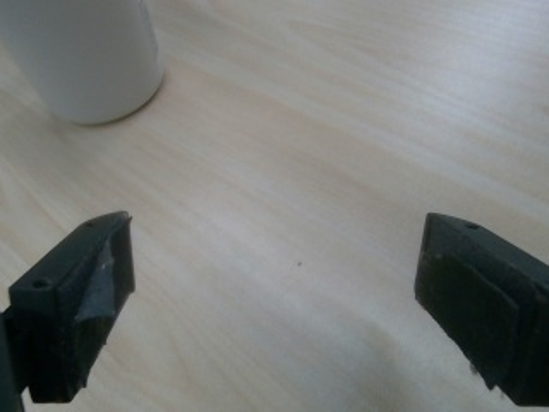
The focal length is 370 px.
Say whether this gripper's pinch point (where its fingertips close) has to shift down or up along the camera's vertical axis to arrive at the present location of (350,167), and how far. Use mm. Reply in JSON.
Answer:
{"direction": "up", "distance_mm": 24}

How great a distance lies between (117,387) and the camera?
126 millimetres

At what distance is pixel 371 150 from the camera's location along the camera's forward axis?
17.8 centimetres

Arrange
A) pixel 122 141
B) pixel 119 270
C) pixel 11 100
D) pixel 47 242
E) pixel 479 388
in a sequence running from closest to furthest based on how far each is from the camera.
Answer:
1. pixel 119 270
2. pixel 479 388
3. pixel 47 242
4. pixel 122 141
5. pixel 11 100

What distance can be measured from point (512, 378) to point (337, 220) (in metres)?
0.091

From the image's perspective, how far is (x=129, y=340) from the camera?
134mm

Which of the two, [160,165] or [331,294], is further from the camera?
[160,165]

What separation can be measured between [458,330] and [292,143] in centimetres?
11.8

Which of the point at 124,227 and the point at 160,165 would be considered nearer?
the point at 124,227

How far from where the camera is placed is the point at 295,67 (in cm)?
21.4

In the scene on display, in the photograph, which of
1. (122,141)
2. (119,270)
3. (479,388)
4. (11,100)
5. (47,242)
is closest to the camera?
(119,270)

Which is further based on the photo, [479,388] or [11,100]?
[11,100]

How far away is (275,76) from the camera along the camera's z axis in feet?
0.693

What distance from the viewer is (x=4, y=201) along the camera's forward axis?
173 mm

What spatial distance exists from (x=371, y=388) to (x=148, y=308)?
3.32 inches

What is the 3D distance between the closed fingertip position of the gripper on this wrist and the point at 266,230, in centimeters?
4.5

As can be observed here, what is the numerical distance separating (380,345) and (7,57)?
291mm

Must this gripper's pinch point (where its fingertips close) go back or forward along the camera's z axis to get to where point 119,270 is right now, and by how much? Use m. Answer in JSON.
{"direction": "back", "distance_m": 0.025}

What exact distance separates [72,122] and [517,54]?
0.243 m

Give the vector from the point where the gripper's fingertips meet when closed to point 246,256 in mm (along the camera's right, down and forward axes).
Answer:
(-10, 14, 39)

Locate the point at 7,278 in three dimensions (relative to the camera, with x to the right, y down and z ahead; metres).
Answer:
(-0.115, 0.032, 0.150)

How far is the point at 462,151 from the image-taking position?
175 mm

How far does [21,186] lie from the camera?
0.178m

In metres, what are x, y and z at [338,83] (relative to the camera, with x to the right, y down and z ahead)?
(0.034, -0.066, 0.204)

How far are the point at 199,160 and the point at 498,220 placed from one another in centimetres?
13.0

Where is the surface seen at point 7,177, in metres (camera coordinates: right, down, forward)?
(-0.139, -0.015, 0.182)

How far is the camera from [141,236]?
0.158m
